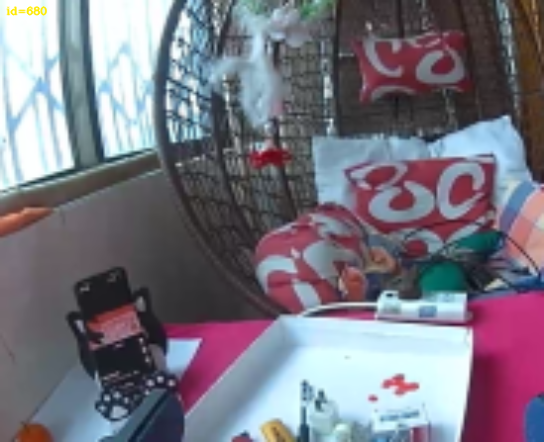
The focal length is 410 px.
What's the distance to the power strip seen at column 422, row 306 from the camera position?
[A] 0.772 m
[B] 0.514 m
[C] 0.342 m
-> [B] 0.514 m
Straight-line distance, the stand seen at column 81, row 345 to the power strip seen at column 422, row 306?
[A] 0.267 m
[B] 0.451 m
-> [B] 0.451 m
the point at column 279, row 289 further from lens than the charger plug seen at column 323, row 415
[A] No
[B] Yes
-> [B] Yes
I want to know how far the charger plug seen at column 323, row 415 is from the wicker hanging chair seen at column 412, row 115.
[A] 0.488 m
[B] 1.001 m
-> [B] 1.001 m
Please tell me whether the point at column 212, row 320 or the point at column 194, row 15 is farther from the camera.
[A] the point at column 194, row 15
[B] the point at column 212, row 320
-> [B] the point at column 212, row 320
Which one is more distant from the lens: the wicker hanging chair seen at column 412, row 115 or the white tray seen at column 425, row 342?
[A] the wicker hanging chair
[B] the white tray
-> [A] the wicker hanging chair
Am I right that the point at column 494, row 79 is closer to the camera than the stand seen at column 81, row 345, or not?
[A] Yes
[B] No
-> [B] No
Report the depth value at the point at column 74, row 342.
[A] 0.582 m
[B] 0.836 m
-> [A] 0.582 m
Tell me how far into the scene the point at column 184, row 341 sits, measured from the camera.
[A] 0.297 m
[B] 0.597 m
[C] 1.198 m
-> [B] 0.597 m
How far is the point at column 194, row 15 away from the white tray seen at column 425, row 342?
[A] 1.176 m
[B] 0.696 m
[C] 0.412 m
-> [B] 0.696 m
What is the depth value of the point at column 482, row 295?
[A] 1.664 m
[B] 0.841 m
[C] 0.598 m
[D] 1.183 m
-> [C] 0.598 m
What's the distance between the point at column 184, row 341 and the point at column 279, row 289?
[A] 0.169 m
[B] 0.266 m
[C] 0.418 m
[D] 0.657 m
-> [A] 0.169 m
